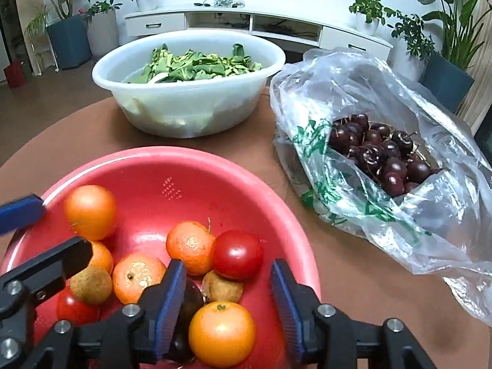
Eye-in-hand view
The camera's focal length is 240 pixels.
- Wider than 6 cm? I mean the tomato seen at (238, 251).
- No.
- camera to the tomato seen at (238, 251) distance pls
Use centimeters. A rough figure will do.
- Its depth is about 13 cm.
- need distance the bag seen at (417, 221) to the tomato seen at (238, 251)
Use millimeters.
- Just about 140 mm.
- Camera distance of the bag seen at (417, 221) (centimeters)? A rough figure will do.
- I'd say 14 cm.
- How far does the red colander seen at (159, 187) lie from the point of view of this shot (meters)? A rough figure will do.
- Roughly 0.17 m from the viewpoint.
